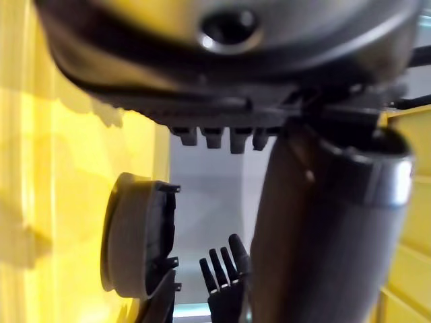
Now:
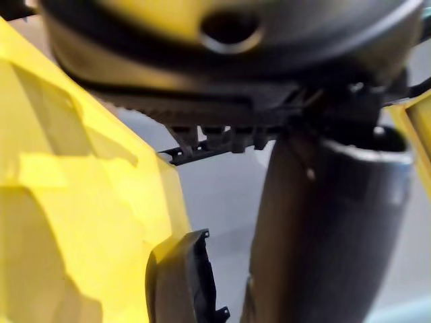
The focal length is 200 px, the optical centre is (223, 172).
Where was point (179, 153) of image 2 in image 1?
hidden
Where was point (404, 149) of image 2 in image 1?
on the gripper
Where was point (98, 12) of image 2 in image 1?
on the gripper
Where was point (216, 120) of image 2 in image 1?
on the gripper
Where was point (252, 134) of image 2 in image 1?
on the gripper
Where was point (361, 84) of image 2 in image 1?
on the gripper
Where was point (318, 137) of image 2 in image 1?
on the gripper
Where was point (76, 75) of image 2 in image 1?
on the gripper
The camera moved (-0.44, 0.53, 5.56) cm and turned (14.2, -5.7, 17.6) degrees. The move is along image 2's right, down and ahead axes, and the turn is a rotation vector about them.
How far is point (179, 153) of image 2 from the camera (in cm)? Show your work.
In image 1: hidden, so can't triangulate
Estimated depth ≈ 53.7 cm
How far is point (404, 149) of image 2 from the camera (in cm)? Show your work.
In image 1: it moves with the camera, so can't triangulate
Estimated depth ≈ 4.3 cm
